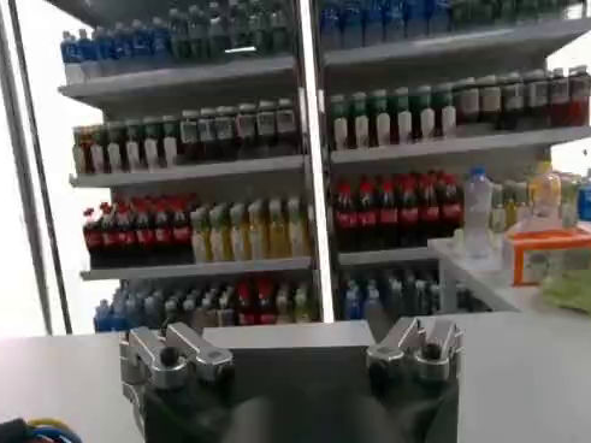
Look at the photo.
Find the depth of the spot at [45, 136]. Use m. -> 2.10 metres.
Find the depth of the spot at [283, 293]. Use m. -> 1.51 metres.
Find the depth of the spot at [411, 19]. Use m. -> 1.39 metres.
